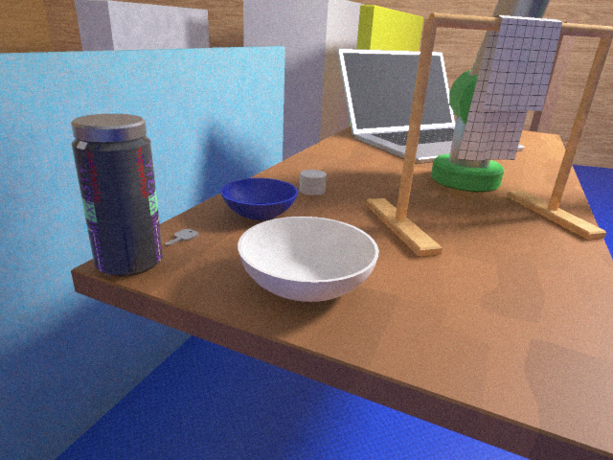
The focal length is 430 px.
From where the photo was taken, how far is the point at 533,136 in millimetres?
1157

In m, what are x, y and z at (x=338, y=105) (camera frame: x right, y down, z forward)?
(0.183, -0.698, 2.406)

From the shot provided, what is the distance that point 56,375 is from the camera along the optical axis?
88.2 cm

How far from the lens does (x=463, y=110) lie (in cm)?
67.2

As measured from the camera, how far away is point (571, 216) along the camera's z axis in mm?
607

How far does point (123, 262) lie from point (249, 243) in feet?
0.40

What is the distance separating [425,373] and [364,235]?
0.16m

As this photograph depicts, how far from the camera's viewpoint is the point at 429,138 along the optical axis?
1011 mm

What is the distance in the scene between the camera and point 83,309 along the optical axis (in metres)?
0.91

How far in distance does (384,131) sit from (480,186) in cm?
40.0

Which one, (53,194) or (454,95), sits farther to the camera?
(53,194)

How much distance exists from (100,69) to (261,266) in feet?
2.02

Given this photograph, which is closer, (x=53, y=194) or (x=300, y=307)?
(x=300, y=307)

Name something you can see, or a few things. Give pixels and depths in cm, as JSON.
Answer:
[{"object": "jar", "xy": [118, 192], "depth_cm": 38.9}, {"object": "key", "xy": [183, 237], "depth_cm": 50.9}, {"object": "bowl", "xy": [307, 257], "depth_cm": 47.2}, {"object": "cap", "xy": [312, 182], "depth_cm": 65.7}]

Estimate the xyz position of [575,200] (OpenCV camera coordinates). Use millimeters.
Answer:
(446, -48, 703)

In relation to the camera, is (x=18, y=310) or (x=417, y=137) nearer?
(x=417, y=137)

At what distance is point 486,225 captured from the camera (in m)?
0.59

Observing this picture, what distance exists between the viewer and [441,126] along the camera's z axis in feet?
3.76
